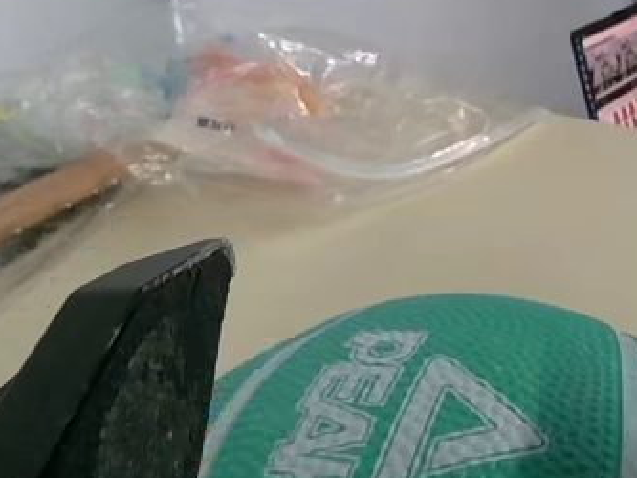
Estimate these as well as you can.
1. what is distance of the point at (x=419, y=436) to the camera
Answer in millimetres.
Roughly 114 millimetres from the viewpoint.
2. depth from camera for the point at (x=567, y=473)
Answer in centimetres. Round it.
Looks like 11 centimetres.
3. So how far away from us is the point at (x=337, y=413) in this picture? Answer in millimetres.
The point at (x=337, y=413) sits about 121 millimetres away.
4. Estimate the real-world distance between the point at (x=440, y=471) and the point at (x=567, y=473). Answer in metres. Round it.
About 0.02 metres apart.
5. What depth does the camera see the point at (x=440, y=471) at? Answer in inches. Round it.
4 inches, roughly.
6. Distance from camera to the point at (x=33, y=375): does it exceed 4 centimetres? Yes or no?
Yes
